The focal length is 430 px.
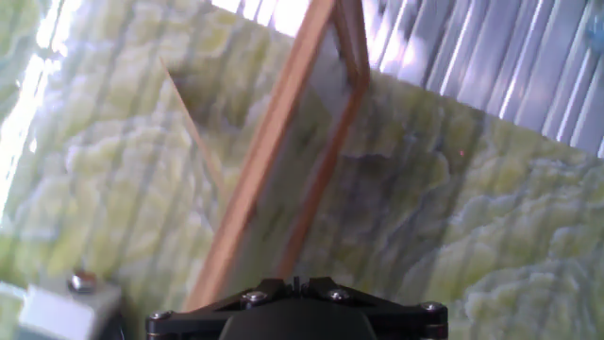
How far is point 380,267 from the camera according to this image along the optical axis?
0.53 meters

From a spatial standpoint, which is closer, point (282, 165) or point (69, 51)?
point (282, 165)

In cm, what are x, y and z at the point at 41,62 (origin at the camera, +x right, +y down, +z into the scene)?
(-30.4, -12.0, 49.5)

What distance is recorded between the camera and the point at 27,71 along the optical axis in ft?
1.62

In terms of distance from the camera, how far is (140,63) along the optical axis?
1.644ft

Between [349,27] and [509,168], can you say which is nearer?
[349,27]

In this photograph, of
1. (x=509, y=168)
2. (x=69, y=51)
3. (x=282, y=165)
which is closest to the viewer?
(x=282, y=165)

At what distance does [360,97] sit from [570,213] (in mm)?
305

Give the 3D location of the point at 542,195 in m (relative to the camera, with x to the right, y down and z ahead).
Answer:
(0.296, 0.036, 0.534)

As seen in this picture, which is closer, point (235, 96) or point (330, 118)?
point (330, 118)

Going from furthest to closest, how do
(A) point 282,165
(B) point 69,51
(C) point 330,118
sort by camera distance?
1. (B) point 69,51
2. (C) point 330,118
3. (A) point 282,165

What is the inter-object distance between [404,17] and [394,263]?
0.30 meters

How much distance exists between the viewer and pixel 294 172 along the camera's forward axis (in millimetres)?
367

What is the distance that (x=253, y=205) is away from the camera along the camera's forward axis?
0.878 ft

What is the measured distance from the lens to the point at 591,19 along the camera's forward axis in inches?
20.97

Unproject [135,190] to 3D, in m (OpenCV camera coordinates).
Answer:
(-0.201, 0.028, 0.507)

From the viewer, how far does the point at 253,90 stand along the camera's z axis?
509 millimetres

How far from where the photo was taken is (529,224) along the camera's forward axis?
535 millimetres

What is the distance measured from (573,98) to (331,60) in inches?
14.90

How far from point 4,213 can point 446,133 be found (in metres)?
0.54

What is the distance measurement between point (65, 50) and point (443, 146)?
0.46 metres

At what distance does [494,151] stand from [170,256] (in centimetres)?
41.6

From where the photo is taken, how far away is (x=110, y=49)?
19.63 inches
